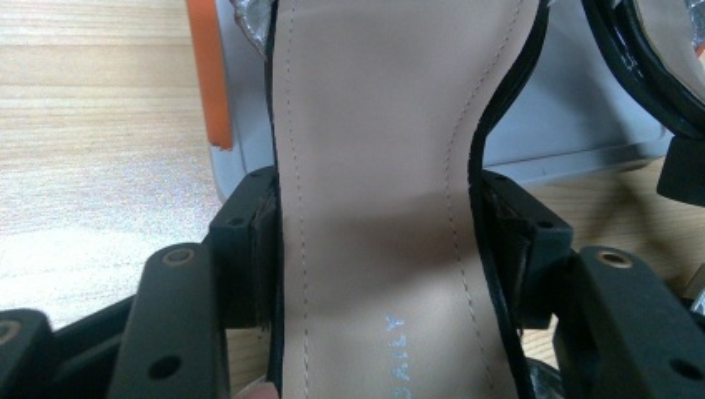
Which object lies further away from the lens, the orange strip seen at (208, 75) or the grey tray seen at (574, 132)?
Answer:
grey tray
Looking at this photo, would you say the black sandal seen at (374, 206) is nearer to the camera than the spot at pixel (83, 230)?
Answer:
yes
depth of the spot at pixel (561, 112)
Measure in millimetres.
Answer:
175
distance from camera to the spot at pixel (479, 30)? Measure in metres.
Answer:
0.092
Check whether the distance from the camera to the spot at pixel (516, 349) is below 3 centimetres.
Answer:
no
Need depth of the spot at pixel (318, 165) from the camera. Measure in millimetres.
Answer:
90
